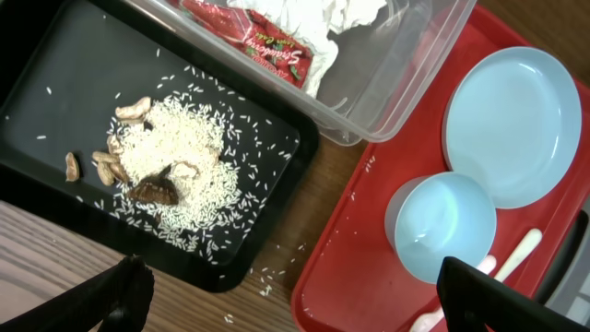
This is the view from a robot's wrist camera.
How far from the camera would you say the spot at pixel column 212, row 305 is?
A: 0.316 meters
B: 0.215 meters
A: 0.316 meters
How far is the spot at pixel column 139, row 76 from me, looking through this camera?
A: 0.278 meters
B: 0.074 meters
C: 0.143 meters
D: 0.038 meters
A: 0.278 meters
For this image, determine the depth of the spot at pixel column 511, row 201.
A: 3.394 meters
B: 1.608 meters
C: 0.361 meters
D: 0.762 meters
C: 0.361 meters
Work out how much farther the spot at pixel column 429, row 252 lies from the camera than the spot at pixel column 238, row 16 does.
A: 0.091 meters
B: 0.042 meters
A: 0.091 meters
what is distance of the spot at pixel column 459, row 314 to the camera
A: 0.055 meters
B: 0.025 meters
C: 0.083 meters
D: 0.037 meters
C: 0.083 meters
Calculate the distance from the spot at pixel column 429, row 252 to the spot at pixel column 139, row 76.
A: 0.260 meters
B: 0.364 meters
B: 0.364 meters
